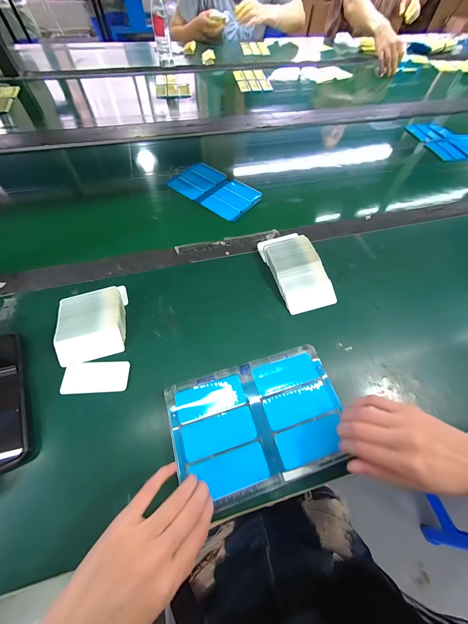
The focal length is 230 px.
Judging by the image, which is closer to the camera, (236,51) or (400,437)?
(400,437)

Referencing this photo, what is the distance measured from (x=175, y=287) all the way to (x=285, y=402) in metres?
0.238

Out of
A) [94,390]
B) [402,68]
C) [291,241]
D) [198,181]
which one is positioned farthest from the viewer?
[402,68]

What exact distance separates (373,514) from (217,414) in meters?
1.097

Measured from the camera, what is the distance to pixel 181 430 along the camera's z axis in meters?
0.262

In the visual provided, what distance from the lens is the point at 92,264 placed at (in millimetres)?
396

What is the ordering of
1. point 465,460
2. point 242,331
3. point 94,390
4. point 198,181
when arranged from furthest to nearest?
point 198,181, point 242,331, point 94,390, point 465,460

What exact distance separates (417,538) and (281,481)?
1.030 meters

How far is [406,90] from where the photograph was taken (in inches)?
45.43

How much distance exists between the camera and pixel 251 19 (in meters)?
1.081

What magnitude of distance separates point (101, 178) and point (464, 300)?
1.592 meters

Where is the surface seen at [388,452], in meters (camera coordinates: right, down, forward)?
(0.135, 0.122, 0.200)

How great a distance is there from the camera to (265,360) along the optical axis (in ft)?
1.011

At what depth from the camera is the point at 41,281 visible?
382 millimetres

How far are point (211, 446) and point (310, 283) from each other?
0.906 feet

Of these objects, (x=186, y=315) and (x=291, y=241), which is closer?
(x=186, y=315)

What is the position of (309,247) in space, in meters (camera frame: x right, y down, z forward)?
(0.132, -0.114, 0.404)

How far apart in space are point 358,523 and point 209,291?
1.177 metres

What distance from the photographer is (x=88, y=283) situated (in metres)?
0.373

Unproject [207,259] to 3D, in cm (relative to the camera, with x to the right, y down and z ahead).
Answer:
(-4.6, -9.4, 40.9)

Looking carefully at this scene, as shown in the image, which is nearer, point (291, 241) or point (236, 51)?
point (291, 241)

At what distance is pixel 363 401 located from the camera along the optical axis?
0.796ft

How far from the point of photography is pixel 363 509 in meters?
0.935
